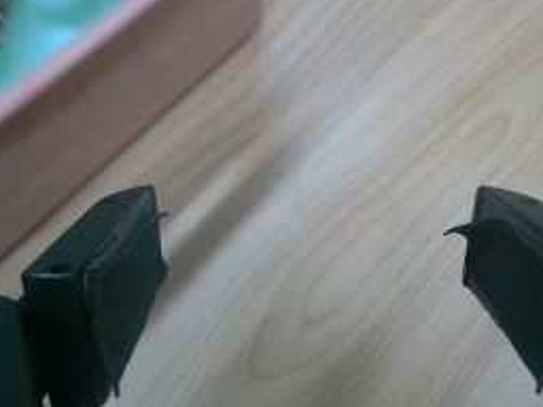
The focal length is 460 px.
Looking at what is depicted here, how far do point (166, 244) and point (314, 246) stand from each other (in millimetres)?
47

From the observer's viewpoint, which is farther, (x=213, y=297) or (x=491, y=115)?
(x=491, y=115)

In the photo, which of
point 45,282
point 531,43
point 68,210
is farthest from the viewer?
point 531,43

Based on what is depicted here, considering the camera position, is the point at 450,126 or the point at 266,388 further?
the point at 450,126

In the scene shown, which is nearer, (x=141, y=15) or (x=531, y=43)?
(x=141, y=15)

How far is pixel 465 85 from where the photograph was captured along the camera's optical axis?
17.2cm

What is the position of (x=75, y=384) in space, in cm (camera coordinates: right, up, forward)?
(-3.2, -3.0, 7.4)

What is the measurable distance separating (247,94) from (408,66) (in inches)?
2.47

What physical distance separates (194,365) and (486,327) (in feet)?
0.282

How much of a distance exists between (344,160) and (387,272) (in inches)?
1.65

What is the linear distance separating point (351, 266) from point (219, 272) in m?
0.041

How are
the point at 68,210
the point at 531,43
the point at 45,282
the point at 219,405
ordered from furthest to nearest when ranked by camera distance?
1. the point at 531,43
2. the point at 68,210
3. the point at 219,405
4. the point at 45,282

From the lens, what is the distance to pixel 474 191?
0.501 ft

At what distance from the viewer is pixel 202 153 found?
0.162m

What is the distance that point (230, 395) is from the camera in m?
0.126

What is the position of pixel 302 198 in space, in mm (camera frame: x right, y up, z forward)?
(10, 2, 153)

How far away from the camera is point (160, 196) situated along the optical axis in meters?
0.155

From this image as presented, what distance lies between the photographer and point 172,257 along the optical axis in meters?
0.145

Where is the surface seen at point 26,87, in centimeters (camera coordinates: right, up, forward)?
(-5.8, 2.7, 11.2)

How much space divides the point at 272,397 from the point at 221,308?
0.097ft

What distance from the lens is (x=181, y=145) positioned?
164mm

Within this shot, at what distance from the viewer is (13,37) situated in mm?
154

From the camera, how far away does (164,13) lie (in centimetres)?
13.5
